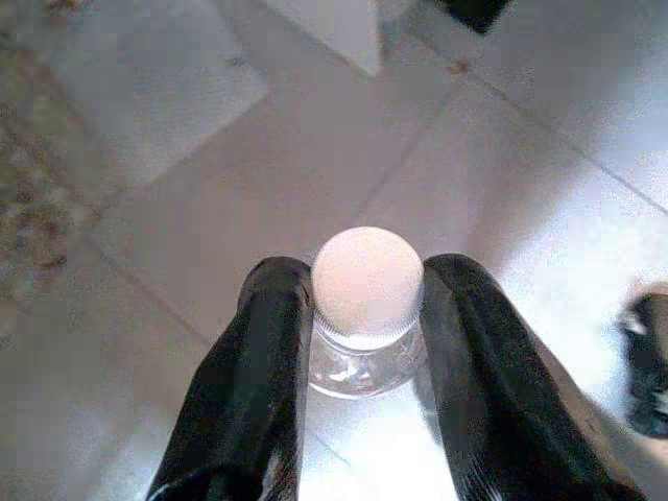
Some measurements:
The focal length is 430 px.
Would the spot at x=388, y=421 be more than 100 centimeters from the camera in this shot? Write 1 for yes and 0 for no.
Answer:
0
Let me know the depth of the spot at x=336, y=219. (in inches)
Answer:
Around 25.5 inches
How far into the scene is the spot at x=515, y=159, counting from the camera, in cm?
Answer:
Around 61.8 centimeters
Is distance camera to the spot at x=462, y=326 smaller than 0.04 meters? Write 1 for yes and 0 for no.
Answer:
0
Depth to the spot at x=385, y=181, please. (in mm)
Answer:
Around 641 millimeters
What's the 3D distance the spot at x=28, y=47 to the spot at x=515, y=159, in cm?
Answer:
Around 87.0 centimeters
